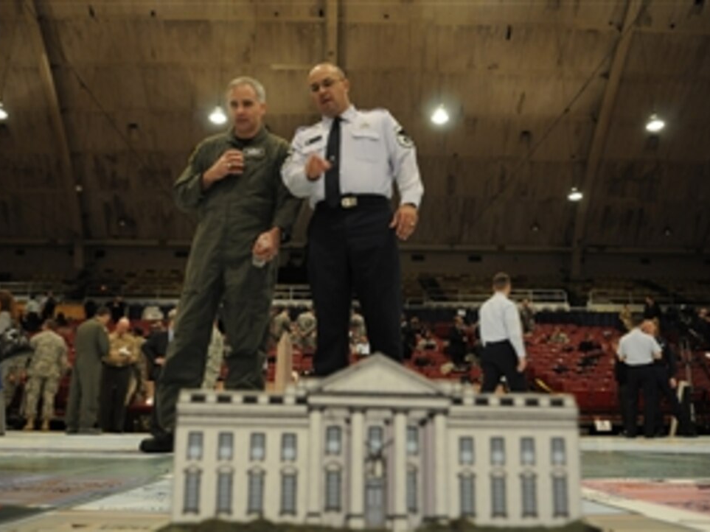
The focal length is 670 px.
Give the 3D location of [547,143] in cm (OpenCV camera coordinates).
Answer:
(628, -401, 2204)

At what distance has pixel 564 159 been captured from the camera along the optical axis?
2251cm

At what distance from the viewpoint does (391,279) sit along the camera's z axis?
272cm

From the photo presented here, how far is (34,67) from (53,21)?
5.30 feet

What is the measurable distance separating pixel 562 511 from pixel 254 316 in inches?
89.0

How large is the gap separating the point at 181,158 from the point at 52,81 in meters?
4.48

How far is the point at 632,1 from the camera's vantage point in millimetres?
18257

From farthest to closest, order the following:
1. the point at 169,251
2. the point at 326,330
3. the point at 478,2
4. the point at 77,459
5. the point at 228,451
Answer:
1. the point at 169,251
2. the point at 478,2
3. the point at 77,459
4. the point at 326,330
5. the point at 228,451

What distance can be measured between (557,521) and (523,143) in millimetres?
21650

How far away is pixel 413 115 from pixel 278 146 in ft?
59.0

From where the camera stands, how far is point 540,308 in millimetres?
21827

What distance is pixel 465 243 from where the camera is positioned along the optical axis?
25169 mm

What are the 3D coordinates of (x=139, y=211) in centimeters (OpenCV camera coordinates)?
(-780, -196, 2403)

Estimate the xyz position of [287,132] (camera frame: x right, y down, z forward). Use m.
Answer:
(-2.18, -4.33, 21.61)

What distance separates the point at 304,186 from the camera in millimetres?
2607

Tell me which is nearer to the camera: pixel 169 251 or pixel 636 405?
pixel 636 405

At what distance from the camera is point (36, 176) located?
74.4ft

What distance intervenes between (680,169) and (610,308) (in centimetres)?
556

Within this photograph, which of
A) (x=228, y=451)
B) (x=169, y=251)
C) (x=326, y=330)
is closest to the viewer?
(x=228, y=451)

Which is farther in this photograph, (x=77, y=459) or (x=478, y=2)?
(x=478, y=2)

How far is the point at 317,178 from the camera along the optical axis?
2.43 metres

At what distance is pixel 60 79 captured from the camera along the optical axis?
2025cm

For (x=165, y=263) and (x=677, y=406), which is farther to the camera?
(x=165, y=263)
